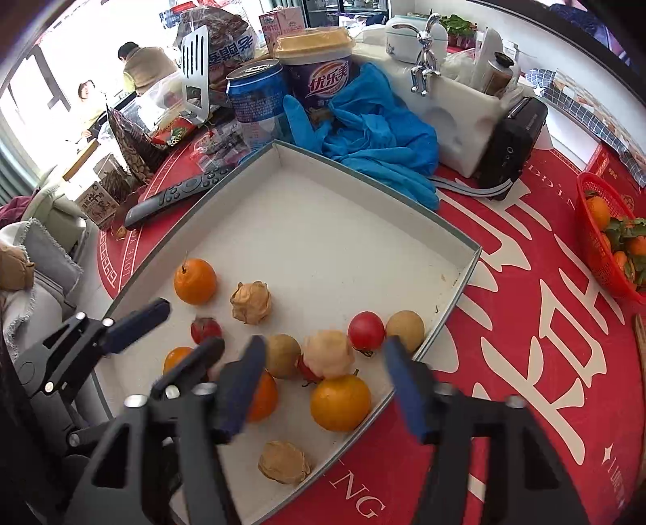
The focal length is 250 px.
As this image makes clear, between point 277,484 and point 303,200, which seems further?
point 303,200

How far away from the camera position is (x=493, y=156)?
0.554 feet

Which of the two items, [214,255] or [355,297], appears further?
[214,255]

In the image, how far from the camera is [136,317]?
12.1cm

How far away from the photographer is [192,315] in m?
0.18

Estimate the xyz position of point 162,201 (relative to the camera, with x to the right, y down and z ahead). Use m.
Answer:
(-0.189, -0.087, 0.234)

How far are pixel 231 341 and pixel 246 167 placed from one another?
15.4 cm

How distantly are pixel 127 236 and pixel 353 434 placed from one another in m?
0.34

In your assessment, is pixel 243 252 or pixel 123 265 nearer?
pixel 243 252

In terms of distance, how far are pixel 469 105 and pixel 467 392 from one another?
22.4cm

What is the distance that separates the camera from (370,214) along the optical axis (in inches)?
8.00

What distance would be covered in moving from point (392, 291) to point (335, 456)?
0.378 ft

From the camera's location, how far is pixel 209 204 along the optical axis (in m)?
0.20

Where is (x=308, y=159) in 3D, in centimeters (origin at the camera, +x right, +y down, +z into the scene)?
(-1.5, -10.4, 20.5)

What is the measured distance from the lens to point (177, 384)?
9.0 centimetres

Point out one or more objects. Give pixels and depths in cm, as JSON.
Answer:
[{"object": "peeled fruit", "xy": [329, 353], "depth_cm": 12.3}, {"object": "tomato", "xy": [366, 330], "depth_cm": 14.5}, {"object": "shallow white box", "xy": [323, 225], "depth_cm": 20.4}]

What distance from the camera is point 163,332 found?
0.589ft

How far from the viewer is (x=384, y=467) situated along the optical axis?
0.12 metres
